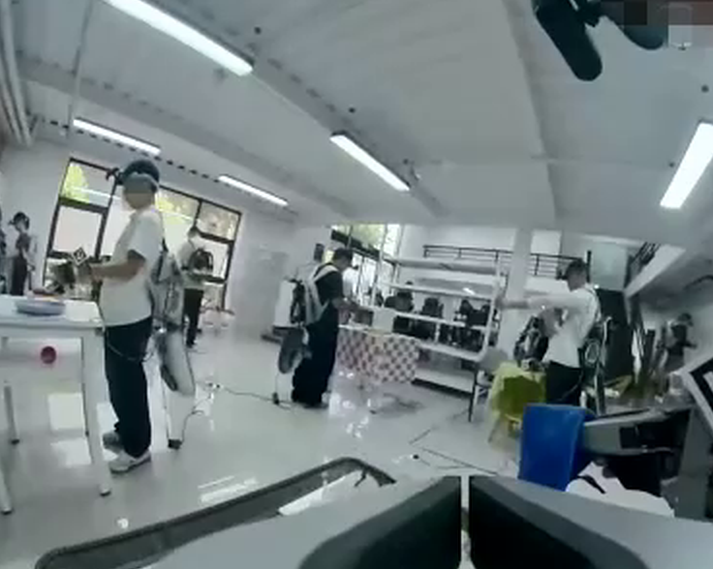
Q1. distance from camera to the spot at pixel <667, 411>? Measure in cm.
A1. 14.0 cm from the camera.

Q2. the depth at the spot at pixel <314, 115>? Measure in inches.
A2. Roughly 112.8 in from the viewpoint.

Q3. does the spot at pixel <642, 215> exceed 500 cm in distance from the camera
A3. nope

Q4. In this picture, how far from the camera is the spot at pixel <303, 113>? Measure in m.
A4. 2.815 m.

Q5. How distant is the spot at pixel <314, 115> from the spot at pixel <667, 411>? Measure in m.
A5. I get 3.318 m.

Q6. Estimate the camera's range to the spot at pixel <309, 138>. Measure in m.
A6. I'd estimate 3.707 m.

